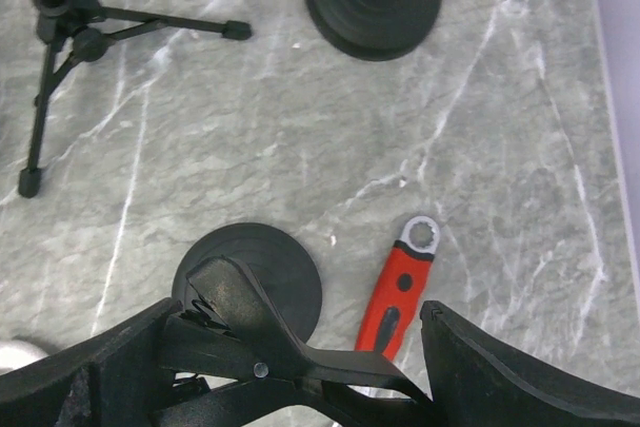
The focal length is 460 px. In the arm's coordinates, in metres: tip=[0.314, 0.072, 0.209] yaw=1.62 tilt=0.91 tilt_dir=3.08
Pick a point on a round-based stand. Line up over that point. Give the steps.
Round-based stand: at (377, 28)
Where the gripper would land: (278, 284)
Error right in the image ≈ 0.076 m
Error up in the image ≈ 0.196 m
Image right, in the arm's axes = (cos(yaw), sin(yaw)) = (cos(1.62), sin(1.62)) = (-0.049, 0.999)
Image up, in the arm's axes = (-sin(yaw), cos(yaw)) = (-0.999, -0.049)
Move = error right × image right + error up × image up = 0.076 × (-0.049, 0.999) + 0.196 × (-0.999, -0.049) = (-0.200, 0.066) m
New position = tip + move = (0.314, 0.072) + (-0.200, 0.066) = (0.114, 0.138) m
Length of the move = √((-0.200)² + 0.066²) = 0.211 m
Already lined up (within 0.02 m)? 0.211 ≥ 0.02, so no
